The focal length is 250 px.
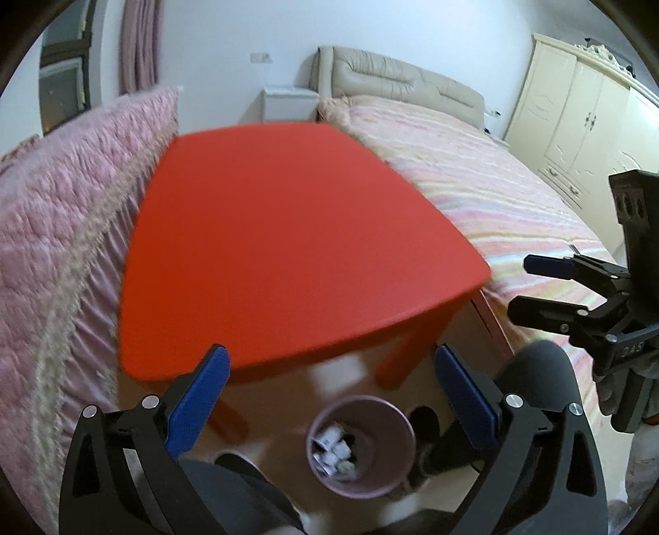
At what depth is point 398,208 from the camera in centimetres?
43.0

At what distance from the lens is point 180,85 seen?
519 mm

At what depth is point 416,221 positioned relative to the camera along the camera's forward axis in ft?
1.347

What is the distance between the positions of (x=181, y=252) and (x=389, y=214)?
1.062ft

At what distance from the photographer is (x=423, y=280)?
318 millimetres

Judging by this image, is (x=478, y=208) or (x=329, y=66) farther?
(x=329, y=66)

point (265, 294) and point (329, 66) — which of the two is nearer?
point (265, 294)

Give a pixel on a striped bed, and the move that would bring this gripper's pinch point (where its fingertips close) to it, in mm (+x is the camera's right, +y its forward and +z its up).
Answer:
[494, 194], offset (616, 650, 357)

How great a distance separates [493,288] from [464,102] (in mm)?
2166

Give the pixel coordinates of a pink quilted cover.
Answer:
[62,231]

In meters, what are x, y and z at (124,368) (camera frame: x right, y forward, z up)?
(-0.204, 0.174, -0.087)

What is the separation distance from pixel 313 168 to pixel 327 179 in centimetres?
5.2

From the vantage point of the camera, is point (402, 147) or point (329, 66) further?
point (329, 66)

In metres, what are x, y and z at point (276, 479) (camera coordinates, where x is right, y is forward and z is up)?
(-0.138, 0.471, -0.495)

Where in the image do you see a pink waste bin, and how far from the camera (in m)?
[387,432], 0.487 m

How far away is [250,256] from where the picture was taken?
0.298 metres

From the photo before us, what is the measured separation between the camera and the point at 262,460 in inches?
19.58

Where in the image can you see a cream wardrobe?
[585,119]

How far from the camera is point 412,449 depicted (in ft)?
1.279

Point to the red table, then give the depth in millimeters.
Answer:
(288, 231), 339 millimeters

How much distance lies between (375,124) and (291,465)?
1.435 metres

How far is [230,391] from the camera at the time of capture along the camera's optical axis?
60.2cm
